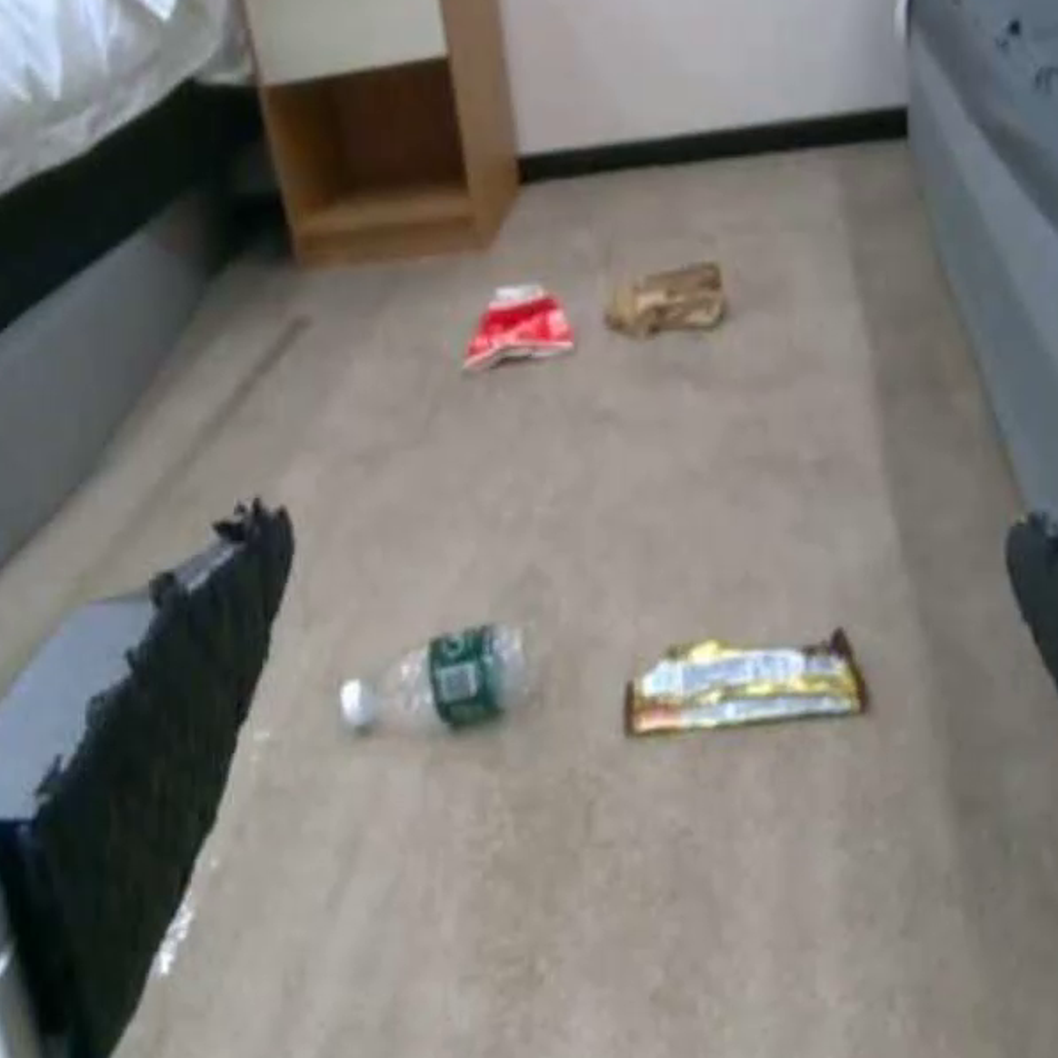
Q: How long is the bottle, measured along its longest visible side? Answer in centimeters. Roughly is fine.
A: That's around 18 centimetres.
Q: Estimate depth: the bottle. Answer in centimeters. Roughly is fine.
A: Somewhere near 77 centimetres.
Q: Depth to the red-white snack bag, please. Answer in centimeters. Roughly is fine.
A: Maybe 132 centimetres.
